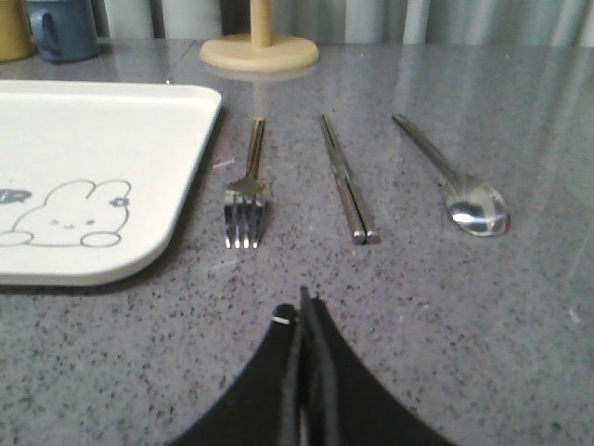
Prompt: What's the lateral misalignment of the fork handle near x=254, y=152 relative to the jaws? Tell me briefly.
Response: 1.3 in to the left, roughly.

Prompt: how far is the slim silver utensil near x=475, y=204 away from the gripper tips
Tell me briefly.
Response: 7.8 in.

Prompt: I need the approach-axis distance from the fingertips to the fork handle near x=254, y=152. Tell me briefly.
Response: 9.2 in along the approach axis.

Prompt: Where's the tray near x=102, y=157 relative to the claw, left or right? Tell me briefly.
Response: From what I can see, left.

Prompt: By how much should the gripper move forward to bring its tips level with the tray? Tell me briefly.
Response: About 8.7 in.

